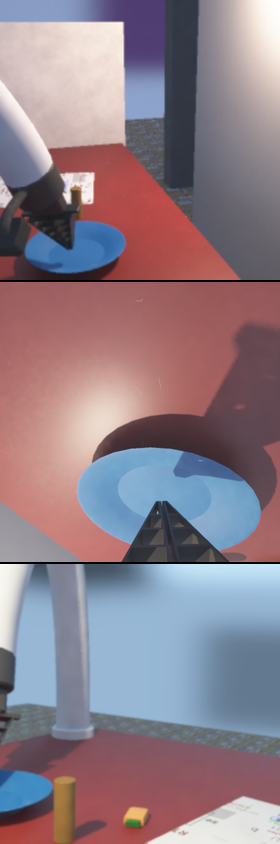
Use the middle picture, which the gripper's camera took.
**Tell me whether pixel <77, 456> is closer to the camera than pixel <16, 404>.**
No.

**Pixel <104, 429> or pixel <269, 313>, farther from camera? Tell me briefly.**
In this photo, of pixel <104, 429> and pixel <269, 313>, the more distant one is pixel <104, 429>.

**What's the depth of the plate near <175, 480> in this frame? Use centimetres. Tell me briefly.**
The range from the camera to the plate near <175, 480> is 18 centimeters.

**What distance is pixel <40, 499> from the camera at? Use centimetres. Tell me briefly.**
From the lens, pixel <40, 499> is about 26 centimeters away.

